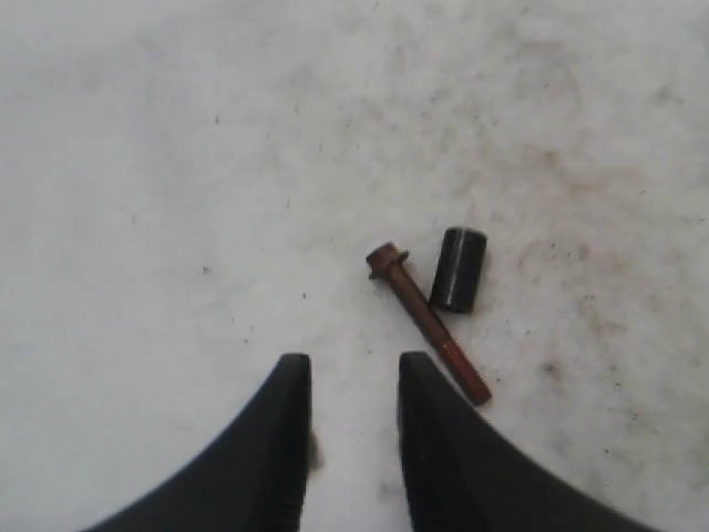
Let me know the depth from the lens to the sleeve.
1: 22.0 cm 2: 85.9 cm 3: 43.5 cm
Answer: 1
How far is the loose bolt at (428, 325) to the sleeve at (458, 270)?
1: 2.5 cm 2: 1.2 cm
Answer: 1
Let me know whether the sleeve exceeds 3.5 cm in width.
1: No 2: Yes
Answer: 1
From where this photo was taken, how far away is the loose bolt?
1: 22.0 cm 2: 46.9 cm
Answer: 1
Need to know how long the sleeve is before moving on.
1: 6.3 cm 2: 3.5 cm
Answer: 2
